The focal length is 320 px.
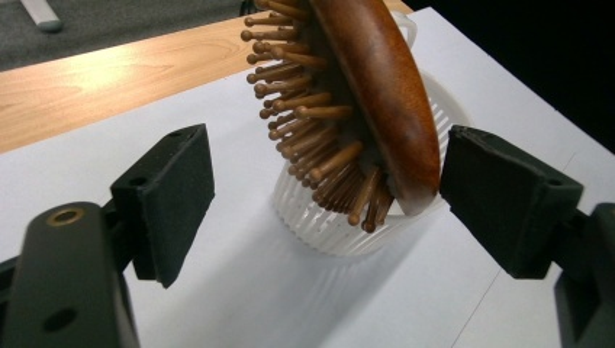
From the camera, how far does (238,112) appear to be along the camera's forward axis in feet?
0.952

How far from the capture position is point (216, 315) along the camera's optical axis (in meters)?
0.199

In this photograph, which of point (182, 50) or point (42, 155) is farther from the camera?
point (182, 50)

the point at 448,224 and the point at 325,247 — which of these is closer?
the point at 325,247

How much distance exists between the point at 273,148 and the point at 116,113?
0.465 feet

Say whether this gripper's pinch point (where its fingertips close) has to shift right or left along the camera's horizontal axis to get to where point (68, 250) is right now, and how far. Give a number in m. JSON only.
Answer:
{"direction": "left", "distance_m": 0.048}

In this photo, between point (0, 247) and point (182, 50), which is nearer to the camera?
point (0, 247)

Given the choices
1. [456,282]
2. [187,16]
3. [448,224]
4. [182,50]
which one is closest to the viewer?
[456,282]

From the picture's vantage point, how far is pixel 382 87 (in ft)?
0.217

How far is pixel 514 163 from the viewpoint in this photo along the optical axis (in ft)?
0.246

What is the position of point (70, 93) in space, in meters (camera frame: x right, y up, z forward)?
(-0.209, 0.071, 0.274)

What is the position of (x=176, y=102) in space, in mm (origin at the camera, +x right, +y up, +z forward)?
(-116, 64, 277)

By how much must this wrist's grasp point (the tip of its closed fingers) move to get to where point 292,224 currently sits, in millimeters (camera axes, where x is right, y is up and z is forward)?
(-16, -41, 123)

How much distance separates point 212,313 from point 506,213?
18.2cm

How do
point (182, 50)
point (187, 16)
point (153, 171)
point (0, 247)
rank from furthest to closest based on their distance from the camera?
1. point (187, 16)
2. point (182, 50)
3. point (0, 247)
4. point (153, 171)

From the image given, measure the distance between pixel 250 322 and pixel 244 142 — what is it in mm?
144

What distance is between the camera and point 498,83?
449 millimetres

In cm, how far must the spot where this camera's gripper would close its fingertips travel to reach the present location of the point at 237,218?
14.6

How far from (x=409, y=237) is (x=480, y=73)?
0.313 meters

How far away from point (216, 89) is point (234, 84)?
1.8 centimetres

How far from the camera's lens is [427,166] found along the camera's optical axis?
63mm

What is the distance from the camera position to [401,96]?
65mm

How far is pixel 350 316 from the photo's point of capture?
0.222 metres

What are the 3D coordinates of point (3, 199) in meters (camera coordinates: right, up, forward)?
(-0.194, -0.016, 0.200)

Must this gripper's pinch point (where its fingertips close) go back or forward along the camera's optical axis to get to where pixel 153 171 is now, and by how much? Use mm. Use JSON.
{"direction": "back", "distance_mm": 33}

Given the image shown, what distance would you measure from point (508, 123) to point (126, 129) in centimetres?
43.0

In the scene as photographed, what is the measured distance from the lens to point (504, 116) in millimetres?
408
